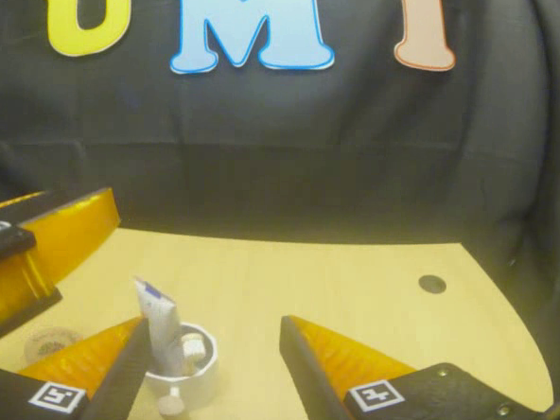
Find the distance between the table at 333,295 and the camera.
roughly 44.2 centimeters

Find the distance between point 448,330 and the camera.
roughly 35.6 centimeters

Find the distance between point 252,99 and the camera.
roughly 57.8 centimeters

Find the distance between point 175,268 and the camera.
roughly 47.7 centimeters

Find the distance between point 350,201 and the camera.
roughly 65.6 centimeters

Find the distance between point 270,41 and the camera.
roughly 51.5 centimeters

